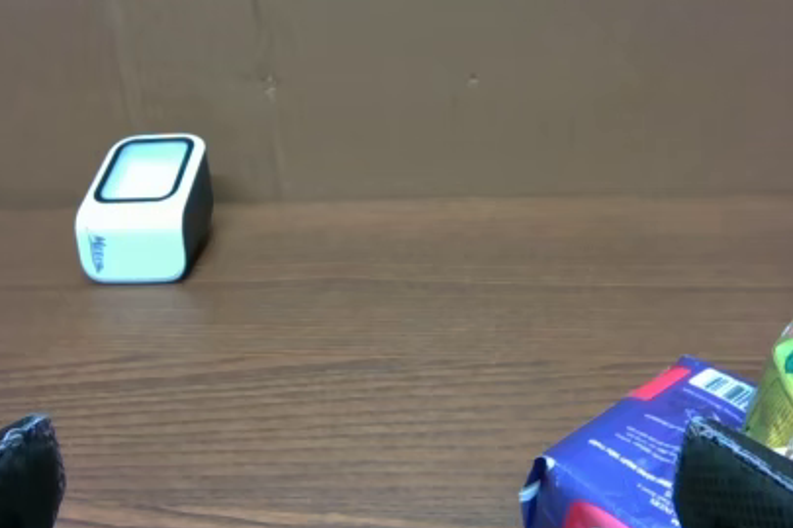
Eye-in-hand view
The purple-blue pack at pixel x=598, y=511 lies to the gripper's right.
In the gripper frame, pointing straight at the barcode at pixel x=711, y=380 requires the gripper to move down.
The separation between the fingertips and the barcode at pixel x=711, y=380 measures 26 centimetres.
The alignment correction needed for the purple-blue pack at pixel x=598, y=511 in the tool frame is 9 centimetres to the right and 12 centimetres down.
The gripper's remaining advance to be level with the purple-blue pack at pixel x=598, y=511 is 10 centimetres.
